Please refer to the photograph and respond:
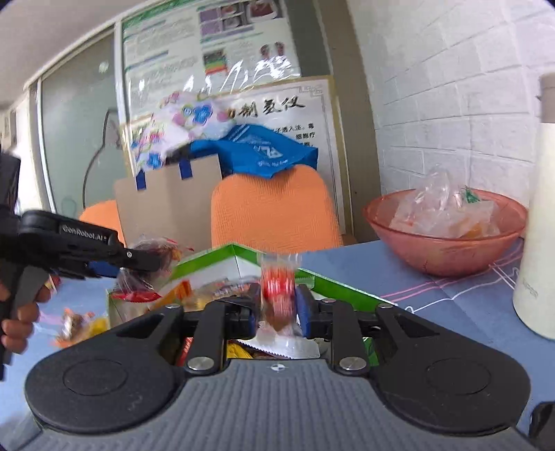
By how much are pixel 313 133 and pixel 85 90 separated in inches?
46.16

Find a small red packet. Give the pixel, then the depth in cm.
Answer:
(277, 295), 12.9 cm

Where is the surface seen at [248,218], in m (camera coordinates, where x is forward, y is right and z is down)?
(0.702, -0.090, -0.023)

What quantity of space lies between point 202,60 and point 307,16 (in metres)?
0.470

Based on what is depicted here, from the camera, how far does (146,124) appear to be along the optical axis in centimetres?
90.8

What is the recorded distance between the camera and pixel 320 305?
9.7cm

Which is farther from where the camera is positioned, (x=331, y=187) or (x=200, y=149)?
(x=331, y=187)

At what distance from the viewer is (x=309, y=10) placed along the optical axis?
2.554 ft

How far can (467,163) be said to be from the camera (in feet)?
1.333

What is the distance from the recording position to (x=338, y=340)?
0.068 metres

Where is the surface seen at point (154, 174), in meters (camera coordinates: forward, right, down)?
(0.780, -0.425, -0.175)

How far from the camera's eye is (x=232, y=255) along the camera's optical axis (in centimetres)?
38.5

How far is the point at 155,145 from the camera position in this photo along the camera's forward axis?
79.2 cm

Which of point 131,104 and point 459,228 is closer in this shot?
point 459,228

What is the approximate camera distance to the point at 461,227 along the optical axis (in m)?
0.246

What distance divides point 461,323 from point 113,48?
4.926ft

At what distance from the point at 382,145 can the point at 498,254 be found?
75.2 cm

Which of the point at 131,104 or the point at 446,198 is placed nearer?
the point at 446,198
